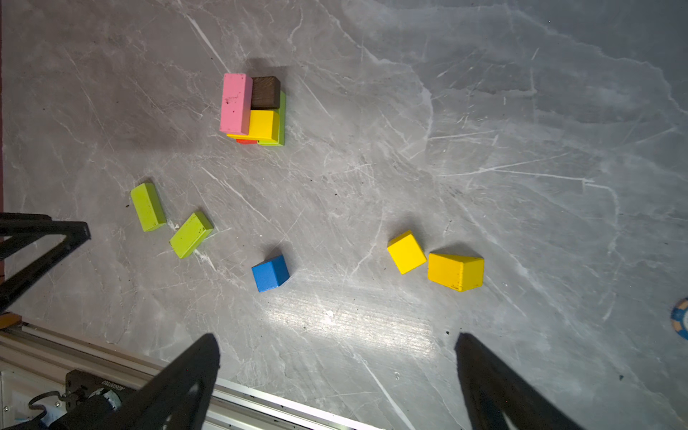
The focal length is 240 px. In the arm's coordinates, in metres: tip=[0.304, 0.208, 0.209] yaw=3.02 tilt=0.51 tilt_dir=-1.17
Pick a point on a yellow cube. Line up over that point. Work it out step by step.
Yellow cube: at (407, 252)
Where the gripper would land: (378, 248)
Gap right in the image ~ 0.032 m
Gap up in the image ~ 0.004 m
Image right, in the arm's axes = (cos(yaw), sin(yaw)) = (cos(3.02), sin(3.02)) = (-0.993, 0.121)
Image up, in the arm's axes = (-sin(yaw), cos(yaw)) = (-0.121, -0.993)
Move = gap right * image right + gap up * image up = 0.032 * (-0.993, 0.121) + 0.004 * (-0.121, -0.993) = (-0.032, 0.000) m
Goal = tip + move = (0.304, 0.208) + (-0.032, 0.000) = (0.272, 0.208) m
Distance to move = sqrt((-0.032)**2 + 0.000**2) = 0.032 m
Already lined up (within 0.02 m)? 0.032 >= 0.02, so no
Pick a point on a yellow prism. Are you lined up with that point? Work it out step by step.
Yellow prism: at (455, 271)
Where the gripper would land: (378, 248)
Gap right in the image ~ 0.079 m
Gap up in the image ~ -0.013 m
Image right, in the arm's axes = (cos(yaw), sin(yaw)) = (cos(3.02), sin(3.02)) = (-0.993, 0.121)
Image up, in the arm's axes = (-sin(yaw), cos(yaw)) = (-0.121, -0.993)
Move = gap right * image right + gap up * image up = 0.079 * (-0.993, 0.121) + (-0.013) * (-0.121, -0.993) = (-0.077, 0.022) m
Goal = tip + move = (0.304, 0.208) + (-0.077, 0.022) = (0.227, 0.230) m
Distance to move = sqrt((-0.077)**2 + 0.022**2) = 0.080 m
Lined up (within 0.02 m)? 0.080 >= 0.02, so no
